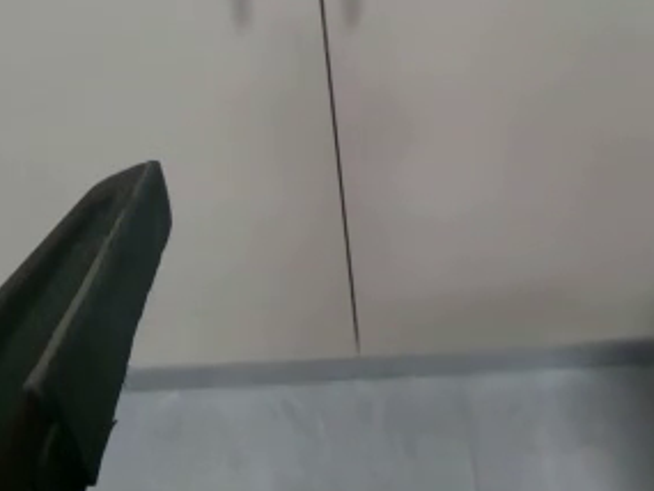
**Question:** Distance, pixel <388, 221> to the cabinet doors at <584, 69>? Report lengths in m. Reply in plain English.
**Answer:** From pixel <388, 221> to the cabinet doors at <584, 69> it is 0.224 m.

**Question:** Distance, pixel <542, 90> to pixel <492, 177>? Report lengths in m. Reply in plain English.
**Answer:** From pixel <542, 90> to pixel <492, 177> it is 0.097 m.

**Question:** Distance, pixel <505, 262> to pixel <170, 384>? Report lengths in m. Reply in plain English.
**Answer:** From pixel <505, 262> to pixel <170, 384> it is 0.449 m.

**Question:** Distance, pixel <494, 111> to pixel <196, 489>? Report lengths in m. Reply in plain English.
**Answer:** From pixel <494, 111> to pixel <196, 489> it is 0.540 m.

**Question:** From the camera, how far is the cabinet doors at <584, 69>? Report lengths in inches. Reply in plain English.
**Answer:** In camera coordinates, the cabinet doors at <584, 69> has a depth of 23.1 in.

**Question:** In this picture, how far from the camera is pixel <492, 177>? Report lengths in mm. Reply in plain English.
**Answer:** From the viewpoint of this photo, pixel <492, 177> is 667 mm away.

